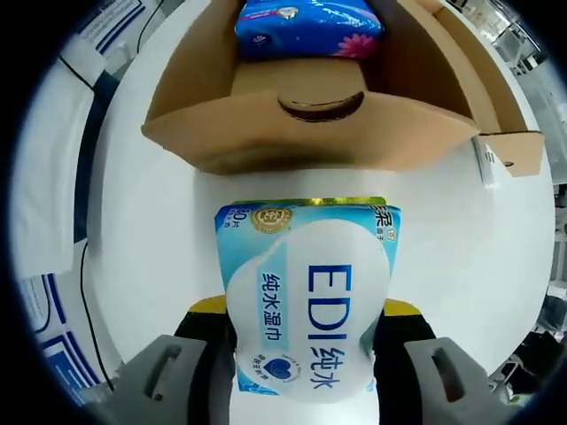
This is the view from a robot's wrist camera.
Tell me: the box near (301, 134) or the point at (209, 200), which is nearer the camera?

Should be the box near (301, 134).

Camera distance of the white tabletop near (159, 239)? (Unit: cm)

I'd estimate 14.1cm.

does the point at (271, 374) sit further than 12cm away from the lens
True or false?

false

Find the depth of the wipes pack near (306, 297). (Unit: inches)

It's 2.5in away.

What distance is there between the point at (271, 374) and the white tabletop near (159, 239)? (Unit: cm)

It comes to 14.9cm.

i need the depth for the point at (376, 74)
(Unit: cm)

12.9cm from the camera.

